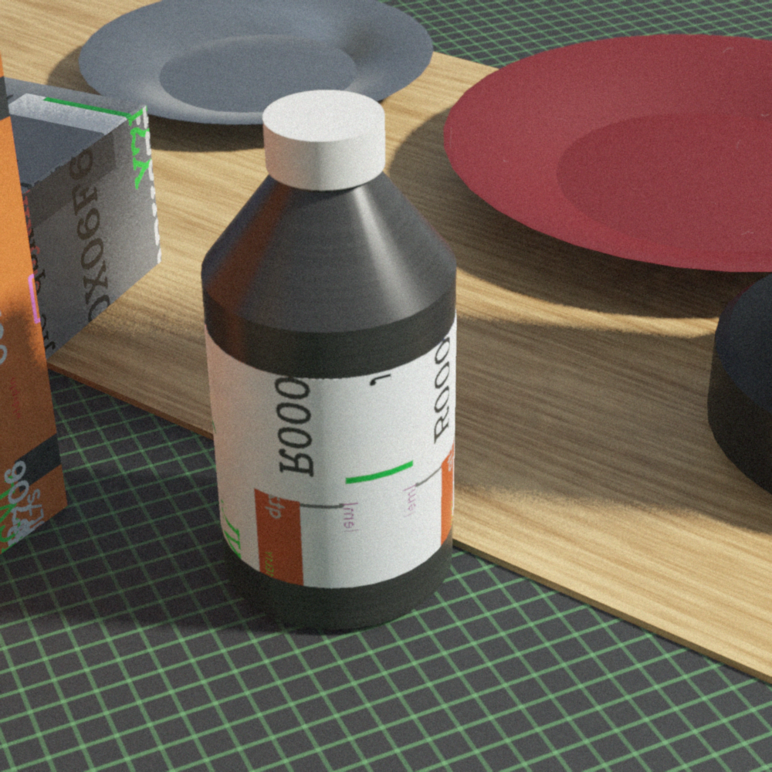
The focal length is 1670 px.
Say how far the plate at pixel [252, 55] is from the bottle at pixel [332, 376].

0.408 m

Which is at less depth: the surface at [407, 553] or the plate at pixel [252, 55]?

The surface at [407, 553]

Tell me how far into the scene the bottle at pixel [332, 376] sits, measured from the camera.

0.414 m

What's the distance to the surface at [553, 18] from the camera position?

0.841 m

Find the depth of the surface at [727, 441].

0.516 m

